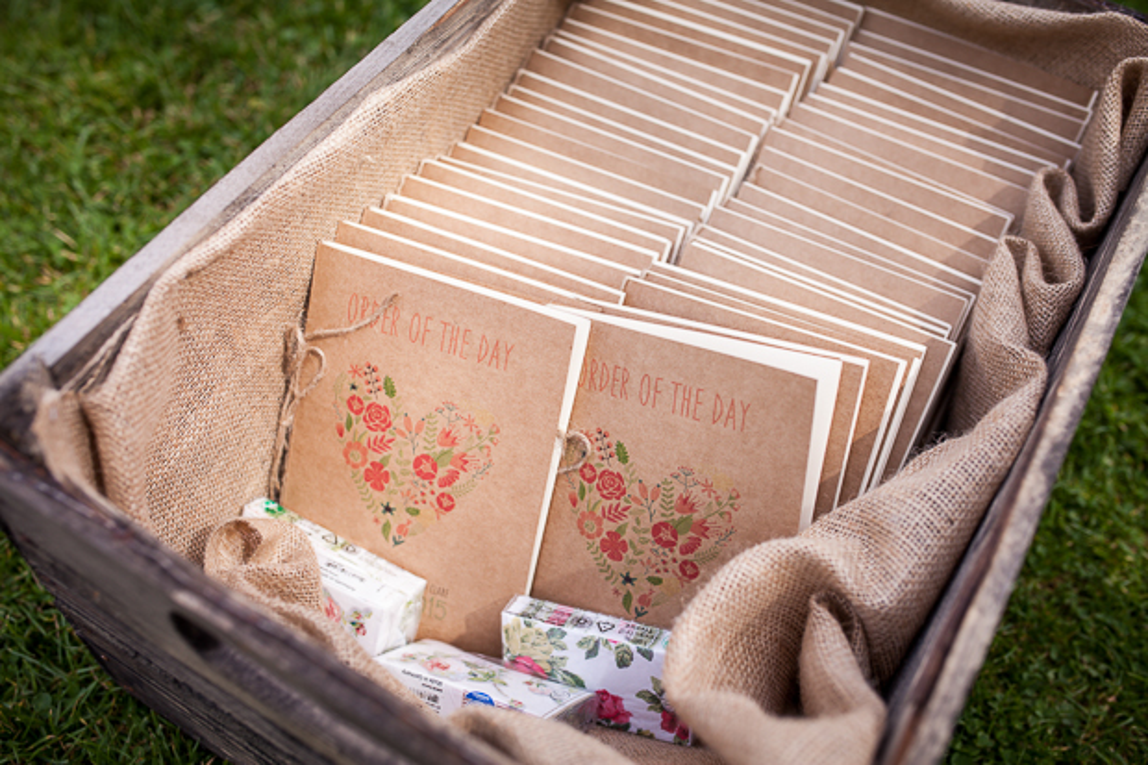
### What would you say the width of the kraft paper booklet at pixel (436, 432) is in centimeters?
~14.5 centimeters.

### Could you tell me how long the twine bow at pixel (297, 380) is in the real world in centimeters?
~11.8 centimeters.

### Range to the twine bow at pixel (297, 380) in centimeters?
~69.3 centimeters.

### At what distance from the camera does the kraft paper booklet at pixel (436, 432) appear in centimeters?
~67.7 centimeters.

